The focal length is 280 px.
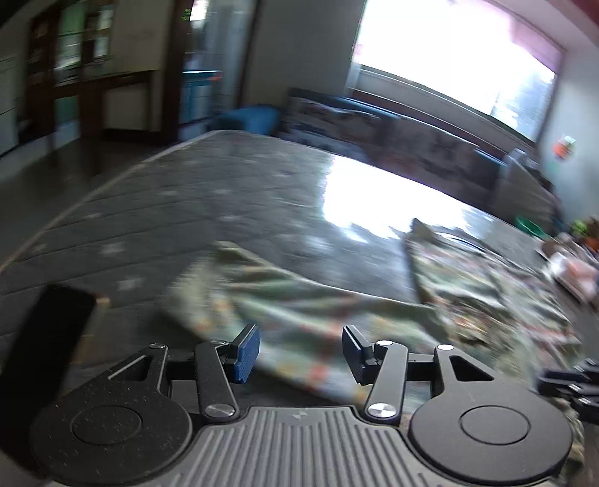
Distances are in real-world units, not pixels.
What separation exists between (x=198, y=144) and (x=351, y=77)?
1.758 meters

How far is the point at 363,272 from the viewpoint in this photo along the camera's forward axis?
1.012 ft

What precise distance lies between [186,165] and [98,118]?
110.42 inches

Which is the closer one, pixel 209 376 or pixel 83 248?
pixel 209 376

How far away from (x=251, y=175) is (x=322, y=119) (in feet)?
4.866

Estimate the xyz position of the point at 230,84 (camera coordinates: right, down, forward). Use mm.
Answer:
(-988, -2467, 3200)

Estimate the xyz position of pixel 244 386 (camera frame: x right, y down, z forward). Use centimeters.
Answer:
(-4.0, 8.7, 18.1)

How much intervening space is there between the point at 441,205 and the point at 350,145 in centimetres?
131.6

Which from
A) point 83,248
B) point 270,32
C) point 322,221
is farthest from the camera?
point 270,32

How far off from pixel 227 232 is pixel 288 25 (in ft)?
6.814

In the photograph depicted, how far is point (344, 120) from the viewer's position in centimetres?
166.3

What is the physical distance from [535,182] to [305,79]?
194.9cm

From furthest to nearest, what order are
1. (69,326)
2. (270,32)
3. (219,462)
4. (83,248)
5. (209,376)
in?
(270,32) → (83,248) → (69,326) → (209,376) → (219,462)

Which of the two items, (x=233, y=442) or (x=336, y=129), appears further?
(x=336, y=129)

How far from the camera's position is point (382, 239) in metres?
0.373

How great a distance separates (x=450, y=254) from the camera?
1.271 ft

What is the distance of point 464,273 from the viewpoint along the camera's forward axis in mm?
357

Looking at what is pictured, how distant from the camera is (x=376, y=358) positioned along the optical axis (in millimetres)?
97

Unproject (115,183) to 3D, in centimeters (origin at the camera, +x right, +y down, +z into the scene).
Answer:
(-29.5, -12.7, 35.7)

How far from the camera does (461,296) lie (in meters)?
0.300

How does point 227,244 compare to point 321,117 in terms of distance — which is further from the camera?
point 321,117

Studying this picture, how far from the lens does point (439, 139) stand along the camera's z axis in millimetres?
1595

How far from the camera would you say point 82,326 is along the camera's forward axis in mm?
165
